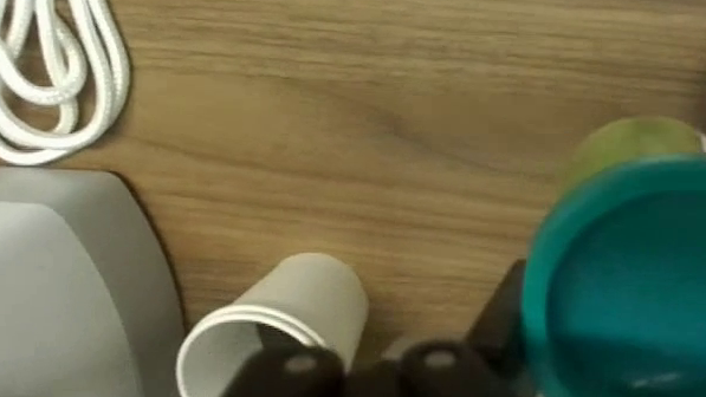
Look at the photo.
Please tell me the depth of the spot at pixel (83, 51) as seen from the camera. Give it in inches. Return JSON. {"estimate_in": 14.1}
How do the spot at pixel (600, 232) and the spot at pixel (528, 62) compare, which is closer to the camera? Return JSON. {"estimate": "spot at pixel (600, 232)"}
What's the range from the camera to the spot at pixel (589, 337)? Give it in inches. Return JSON. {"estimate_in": 5.8}
Which one is farther, camera-wise: the spot at pixel (399, 173) or the spot at pixel (595, 330)? Return JSON. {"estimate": "spot at pixel (399, 173)"}
Measure the spot at pixel (528, 62) to the spot at pixel (522, 101), straight line. Give it in inches. Return JSON. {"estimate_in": 0.6}
Could you estimate how far the spot at pixel (522, 101) is from the camera? Give it in inches. Return JSON. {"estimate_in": 12.5}
